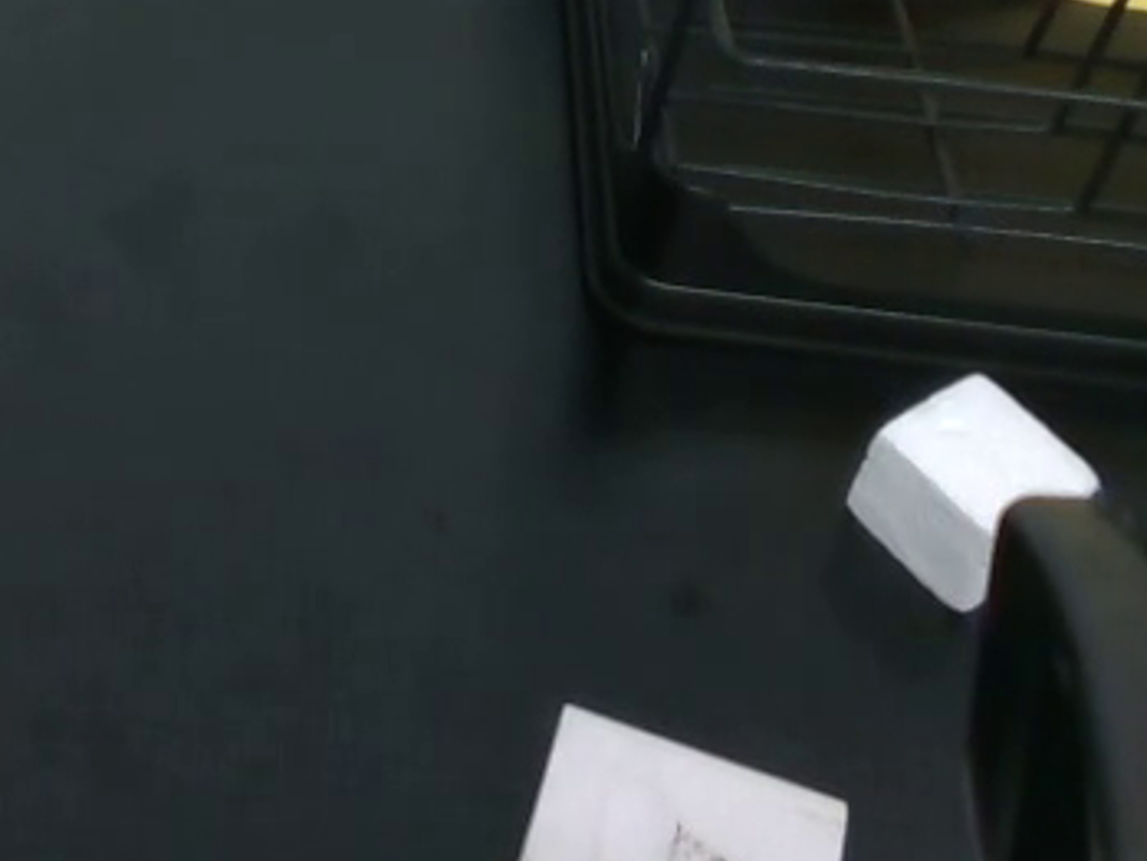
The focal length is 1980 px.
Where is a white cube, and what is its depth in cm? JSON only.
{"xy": [941, 474], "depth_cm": 42.3}
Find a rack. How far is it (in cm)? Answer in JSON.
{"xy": [859, 142], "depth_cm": 53.4}
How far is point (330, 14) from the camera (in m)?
0.58
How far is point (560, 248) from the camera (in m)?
0.51
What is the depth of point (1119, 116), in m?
0.55
